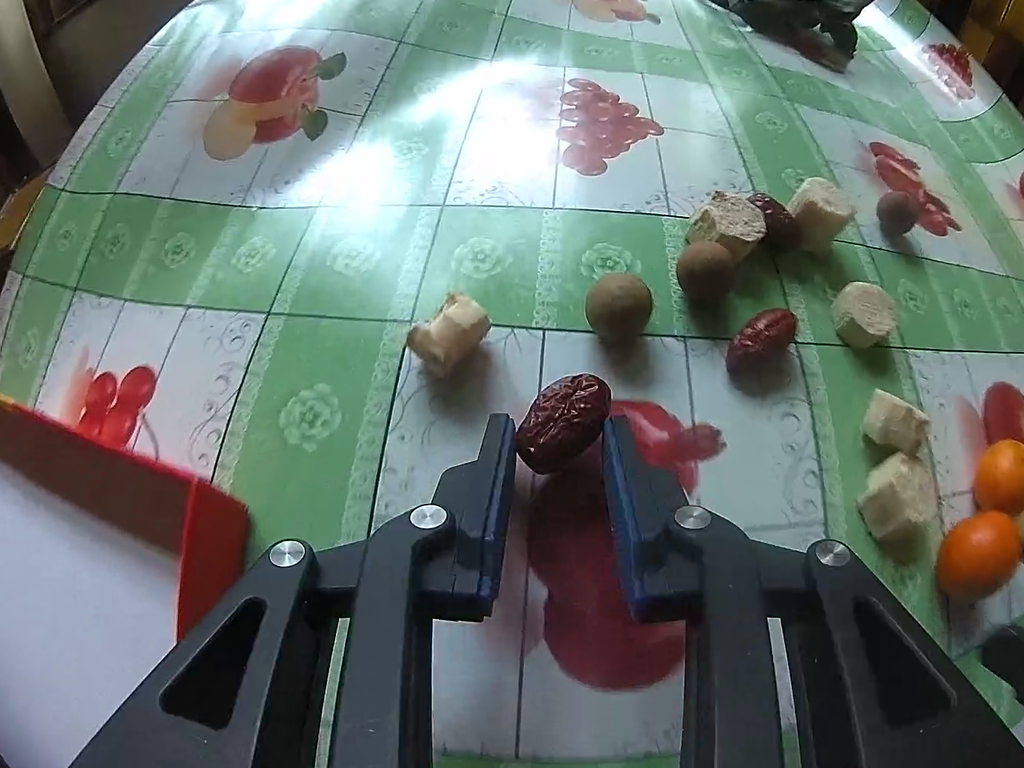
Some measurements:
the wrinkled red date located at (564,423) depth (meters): 0.12
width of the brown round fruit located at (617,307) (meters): 0.02
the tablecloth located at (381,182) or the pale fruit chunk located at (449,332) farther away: tablecloth
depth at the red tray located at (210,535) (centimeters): 9
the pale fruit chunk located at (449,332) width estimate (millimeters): 17
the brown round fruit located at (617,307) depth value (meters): 0.15
